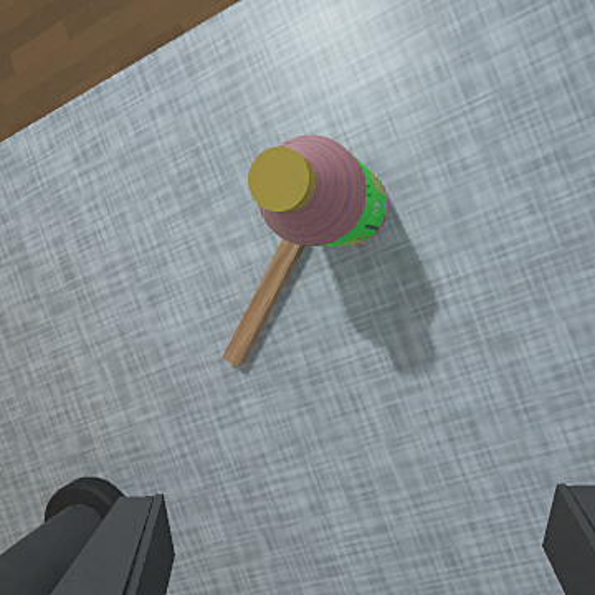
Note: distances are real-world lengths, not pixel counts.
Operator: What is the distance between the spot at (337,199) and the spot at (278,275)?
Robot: 15.2 centimetres
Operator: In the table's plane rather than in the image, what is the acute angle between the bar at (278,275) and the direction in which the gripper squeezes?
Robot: 60 deg
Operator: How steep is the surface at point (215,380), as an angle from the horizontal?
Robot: 0 deg
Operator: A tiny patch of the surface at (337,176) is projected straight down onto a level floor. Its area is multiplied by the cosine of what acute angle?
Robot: 63 deg
